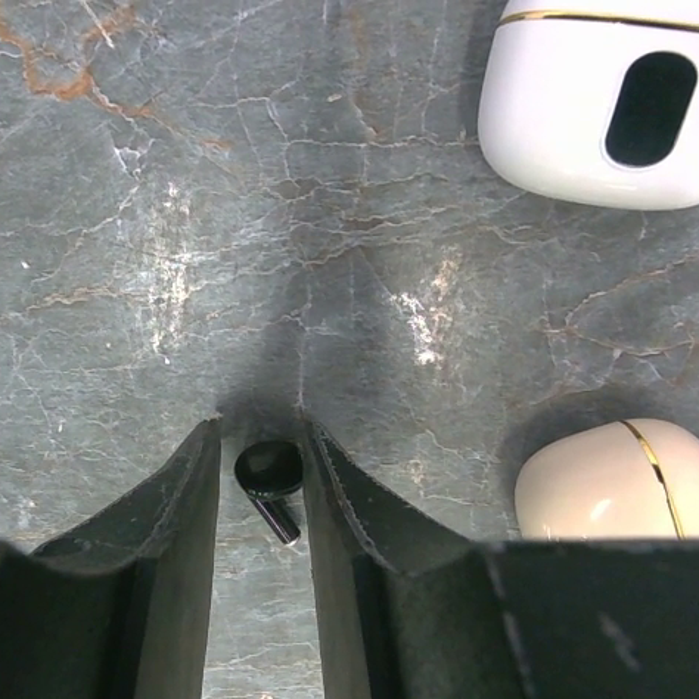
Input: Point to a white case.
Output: (612,103)
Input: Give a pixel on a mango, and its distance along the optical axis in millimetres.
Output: Not in the image
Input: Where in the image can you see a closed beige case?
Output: (627,494)
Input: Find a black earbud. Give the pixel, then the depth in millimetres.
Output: (270,475), 149 millimeters
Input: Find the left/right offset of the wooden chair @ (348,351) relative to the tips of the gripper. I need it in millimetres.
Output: Not found
